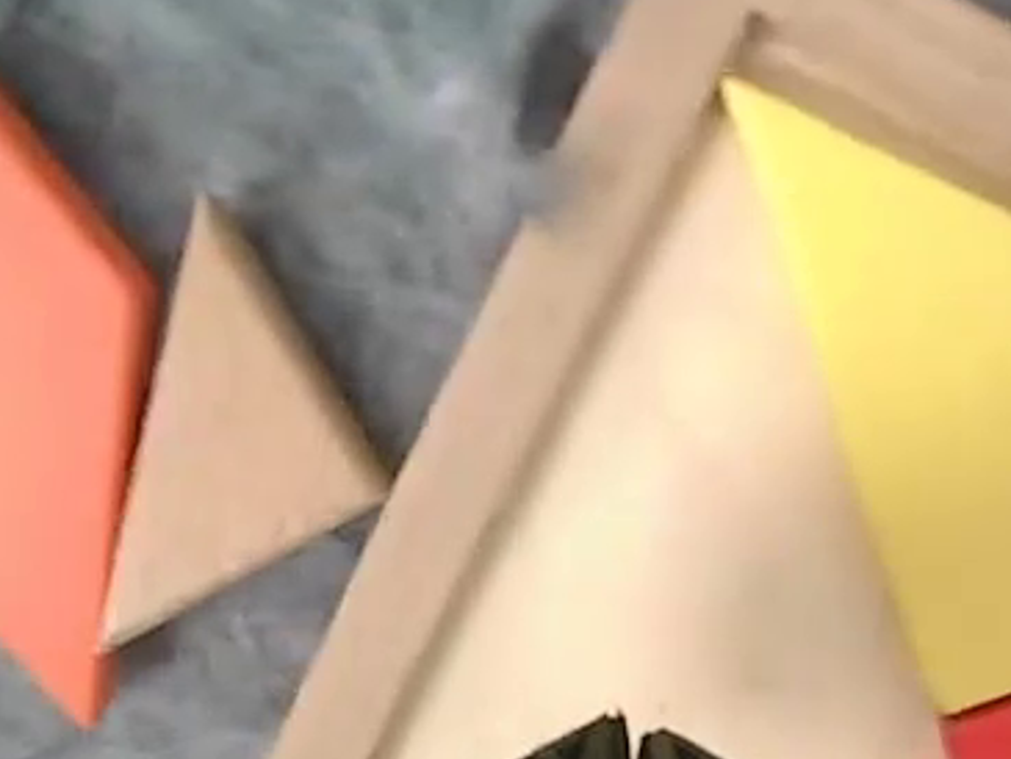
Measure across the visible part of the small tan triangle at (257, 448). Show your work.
True size ≈ 2.6 cm
Opposite edges: (142, 422), (390, 479)
Size in pixels = √((390 − 142)² + (479 − 422)²) = 254 px
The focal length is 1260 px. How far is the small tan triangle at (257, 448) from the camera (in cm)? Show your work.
Distance from the camera = focal length × true size / size in pixels = 1260 × 2.6 / 254 = 12.9 cm
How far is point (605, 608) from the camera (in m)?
0.144
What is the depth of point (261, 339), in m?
0.127
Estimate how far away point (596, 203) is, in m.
0.128
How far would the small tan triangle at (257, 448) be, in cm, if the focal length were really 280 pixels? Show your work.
Distance from the camera = focal length × true size / size in pixels = 280 × 2.6 / 254 = 2.9 cm
